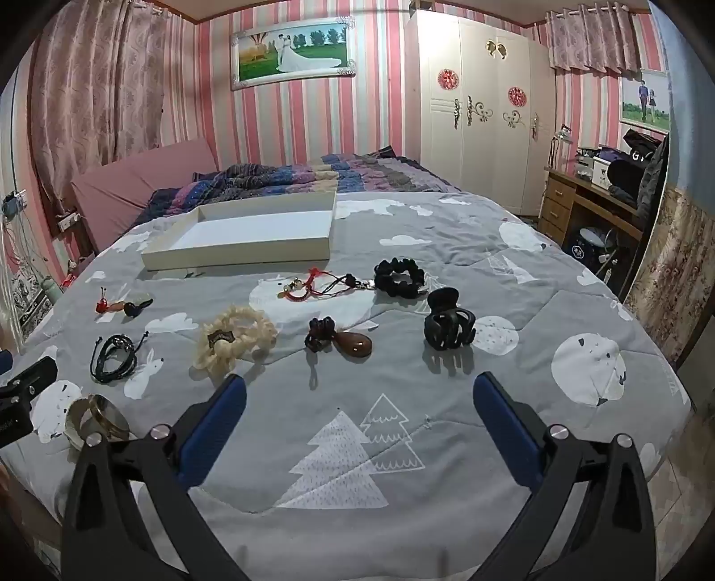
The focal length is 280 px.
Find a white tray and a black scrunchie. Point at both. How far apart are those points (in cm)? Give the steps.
White tray: pixel (286, 226), depth ~ 48.9 cm
Black scrunchie: pixel (403, 289), depth ~ 30.3 cm
Offset across the image ~ 21.8 cm
Depth offset = 48.9 - 30.3 = 18.6 cm
Total distance = sqrt(offset across the image**2 + depth offset**2) = sqrt(21.8**2 + 18.6**2) = 28.7 cm
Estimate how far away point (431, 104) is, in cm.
201.3
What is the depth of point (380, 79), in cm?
231.8
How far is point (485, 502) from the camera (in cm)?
12.5
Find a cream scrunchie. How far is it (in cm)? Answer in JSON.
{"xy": [217, 358], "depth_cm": 21.8}
